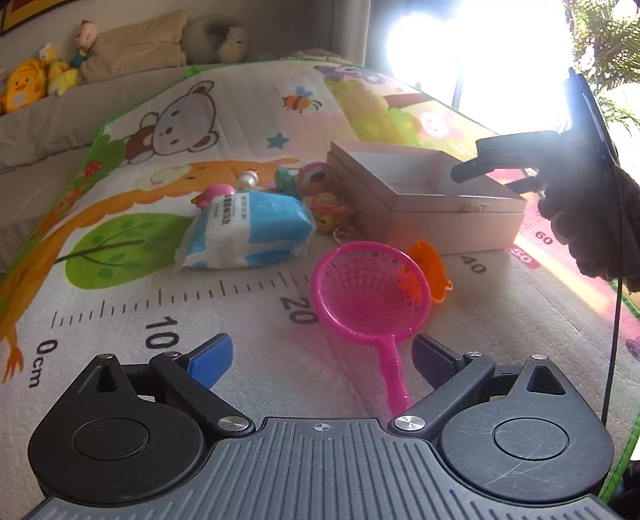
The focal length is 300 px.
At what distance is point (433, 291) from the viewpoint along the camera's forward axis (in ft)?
0.77

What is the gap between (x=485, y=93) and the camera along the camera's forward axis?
2.05 meters

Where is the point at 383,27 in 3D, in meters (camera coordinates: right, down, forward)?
(0.247, -0.954, 0.910)

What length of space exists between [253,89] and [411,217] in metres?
0.53

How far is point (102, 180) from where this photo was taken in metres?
0.47

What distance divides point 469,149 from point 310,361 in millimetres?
581

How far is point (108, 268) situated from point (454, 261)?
1.129 ft

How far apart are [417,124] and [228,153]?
1.321 ft

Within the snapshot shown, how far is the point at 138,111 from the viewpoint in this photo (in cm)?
59.9

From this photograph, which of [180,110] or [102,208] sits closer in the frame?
[102,208]

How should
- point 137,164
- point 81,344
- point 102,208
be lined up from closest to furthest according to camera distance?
point 81,344 < point 102,208 < point 137,164

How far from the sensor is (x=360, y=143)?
409 mm

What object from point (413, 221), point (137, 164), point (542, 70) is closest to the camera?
point (413, 221)

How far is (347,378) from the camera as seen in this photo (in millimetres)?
174

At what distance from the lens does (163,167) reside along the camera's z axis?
0.49m

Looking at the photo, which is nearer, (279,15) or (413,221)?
(413,221)

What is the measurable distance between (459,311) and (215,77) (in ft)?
2.35

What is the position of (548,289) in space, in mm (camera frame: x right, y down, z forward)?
(261, 29, 271)

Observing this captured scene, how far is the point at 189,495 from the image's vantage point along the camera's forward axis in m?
0.04

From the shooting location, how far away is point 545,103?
4.539 feet

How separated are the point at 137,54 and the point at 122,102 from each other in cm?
21.9

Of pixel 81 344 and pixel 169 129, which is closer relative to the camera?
pixel 81 344

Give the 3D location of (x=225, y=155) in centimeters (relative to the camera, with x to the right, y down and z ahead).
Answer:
(-19.3, -21.8, 54.8)
